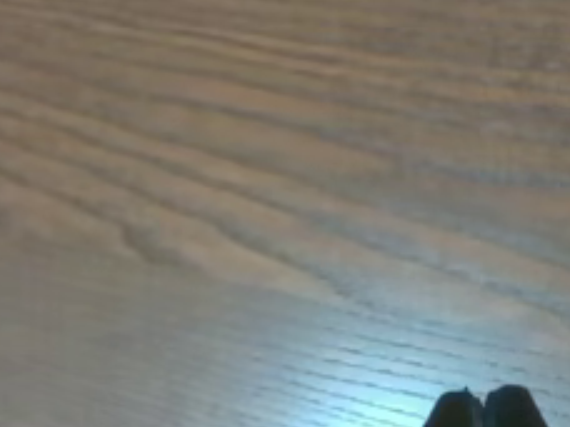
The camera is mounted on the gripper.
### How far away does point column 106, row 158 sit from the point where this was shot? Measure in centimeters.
34.8 centimeters

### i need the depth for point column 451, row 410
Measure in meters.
0.085 meters

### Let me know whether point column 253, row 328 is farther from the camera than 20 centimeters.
yes

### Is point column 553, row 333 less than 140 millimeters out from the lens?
no

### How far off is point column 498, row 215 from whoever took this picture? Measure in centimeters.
26.4 centimeters

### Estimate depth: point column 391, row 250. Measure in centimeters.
28.4 centimeters

